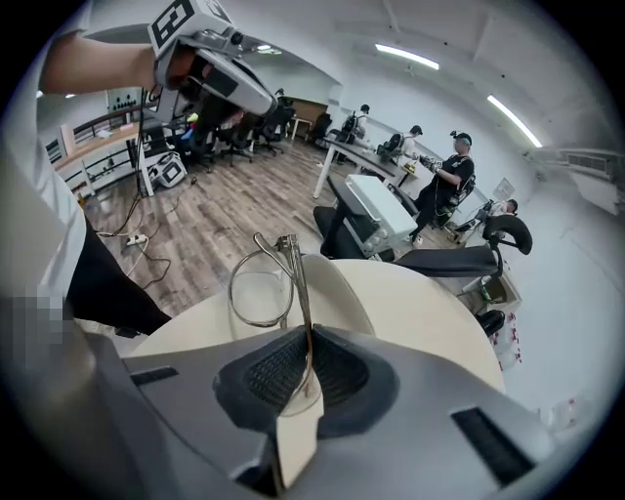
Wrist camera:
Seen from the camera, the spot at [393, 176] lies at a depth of 116.5cm.
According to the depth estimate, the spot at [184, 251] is 88.7cm from the camera.
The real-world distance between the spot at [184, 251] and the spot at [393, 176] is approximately 184.5cm.
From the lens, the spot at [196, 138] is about 117.7cm away.
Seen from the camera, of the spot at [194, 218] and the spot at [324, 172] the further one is the spot at [324, 172].
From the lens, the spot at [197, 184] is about 136.3cm away.
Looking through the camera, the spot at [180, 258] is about 84.7cm away.
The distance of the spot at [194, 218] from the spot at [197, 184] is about 63.3cm.
